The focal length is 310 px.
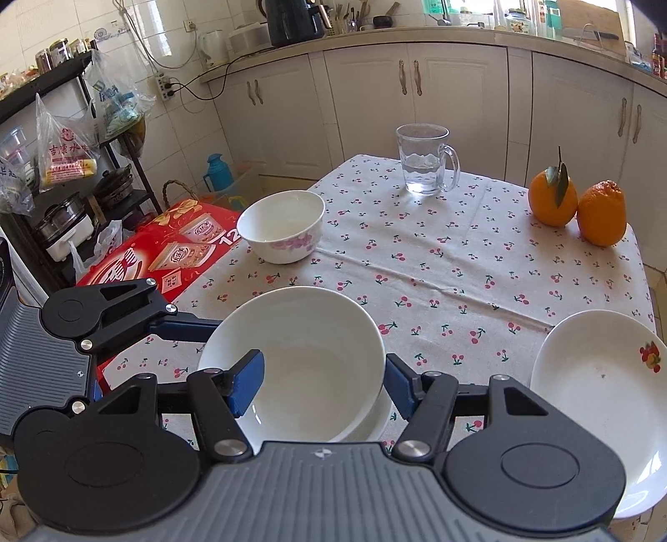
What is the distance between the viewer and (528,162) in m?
0.880

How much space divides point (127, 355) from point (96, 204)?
1.094 meters

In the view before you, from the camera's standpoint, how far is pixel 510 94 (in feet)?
2.479

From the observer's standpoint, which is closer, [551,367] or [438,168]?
[551,367]

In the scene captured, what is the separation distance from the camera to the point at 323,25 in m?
1.051

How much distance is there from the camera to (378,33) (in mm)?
833

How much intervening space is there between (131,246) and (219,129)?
1.424 metres

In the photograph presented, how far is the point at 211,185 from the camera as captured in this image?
1587 millimetres

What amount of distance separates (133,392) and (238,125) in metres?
1.868

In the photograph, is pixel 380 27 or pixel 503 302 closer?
pixel 503 302

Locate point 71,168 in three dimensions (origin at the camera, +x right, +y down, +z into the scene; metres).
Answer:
(-0.929, -0.436, 0.802)

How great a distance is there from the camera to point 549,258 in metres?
0.307

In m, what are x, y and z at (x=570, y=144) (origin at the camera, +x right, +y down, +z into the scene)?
(0.844, -0.488, 0.723)

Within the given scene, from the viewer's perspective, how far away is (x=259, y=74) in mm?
1265

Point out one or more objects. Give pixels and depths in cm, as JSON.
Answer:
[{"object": "cherry-print tablecloth", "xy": [458, 274], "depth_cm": 31.8}, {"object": "red carton", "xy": [166, 246], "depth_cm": 53.7}, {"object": "wide white bowl", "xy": [304, 358], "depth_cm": 17.5}, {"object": "small flowered bowl", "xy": [283, 225], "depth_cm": 40.8}]

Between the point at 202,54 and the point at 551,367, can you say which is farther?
the point at 202,54

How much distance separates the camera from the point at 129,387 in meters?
0.079

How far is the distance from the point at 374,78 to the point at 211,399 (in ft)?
4.222
